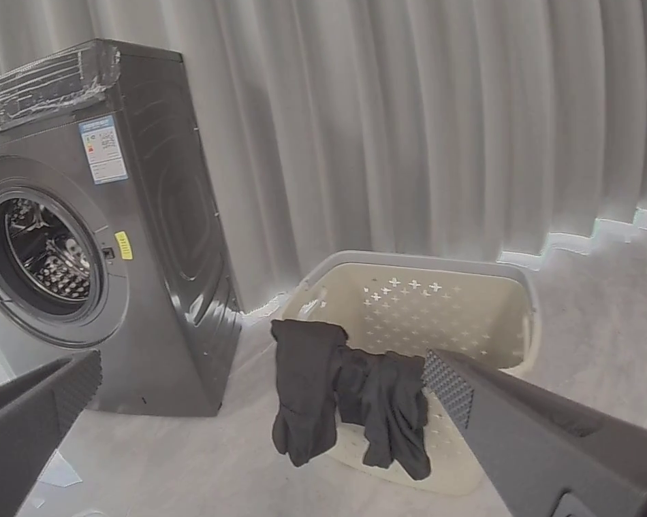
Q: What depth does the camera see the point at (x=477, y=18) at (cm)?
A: Maybe 79.0 cm.
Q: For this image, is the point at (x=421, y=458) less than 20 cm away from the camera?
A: nope
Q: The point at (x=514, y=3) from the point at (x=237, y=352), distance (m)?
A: That's roughly 1.279 m.
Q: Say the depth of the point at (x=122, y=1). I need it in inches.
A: The camera is 27.4 in from the point at (x=122, y=1).
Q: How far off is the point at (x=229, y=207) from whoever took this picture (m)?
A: Maybe 0.981 m.
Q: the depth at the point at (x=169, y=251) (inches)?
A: Around 25.0 in.
